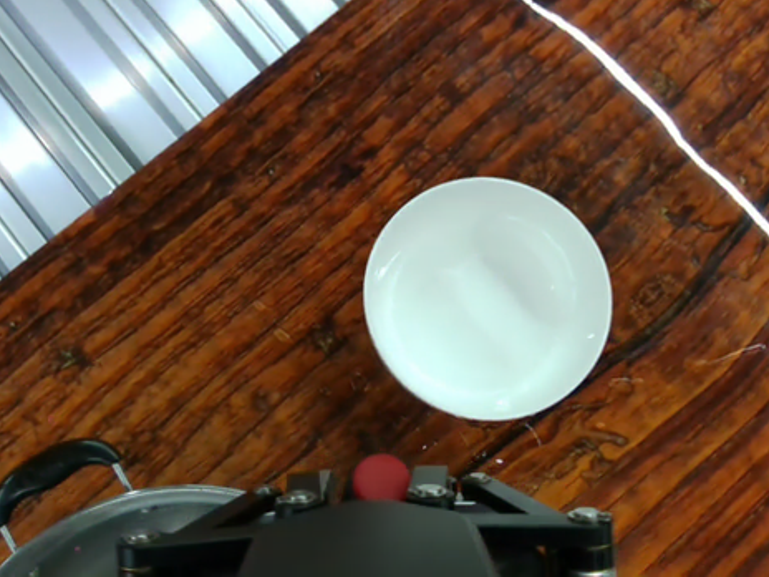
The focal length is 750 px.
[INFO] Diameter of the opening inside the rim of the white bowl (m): 0.143
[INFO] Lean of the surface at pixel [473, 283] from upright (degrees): 86
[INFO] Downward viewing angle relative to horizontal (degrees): 79
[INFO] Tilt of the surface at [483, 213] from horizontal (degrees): 61
